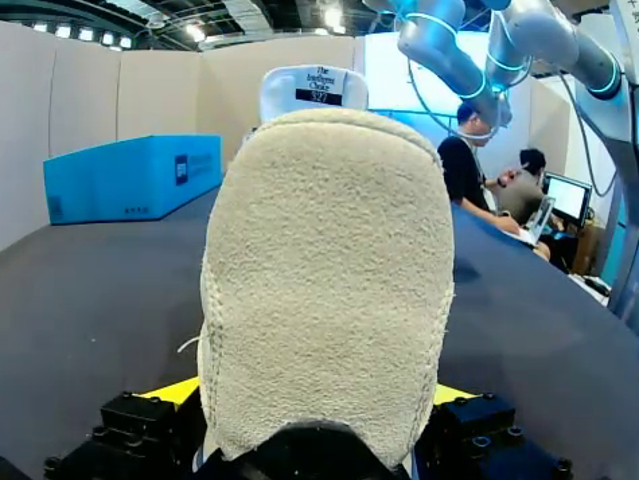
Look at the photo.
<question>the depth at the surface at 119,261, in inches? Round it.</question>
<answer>Depth: 10 in.</answer>
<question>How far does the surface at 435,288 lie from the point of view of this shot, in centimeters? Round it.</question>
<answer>6 cm.</answer>
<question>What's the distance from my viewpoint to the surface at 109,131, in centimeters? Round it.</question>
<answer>Around 185 cm.</answer>
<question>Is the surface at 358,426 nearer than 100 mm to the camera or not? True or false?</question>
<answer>True</answer>
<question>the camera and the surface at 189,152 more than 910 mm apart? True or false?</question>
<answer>False</answer>
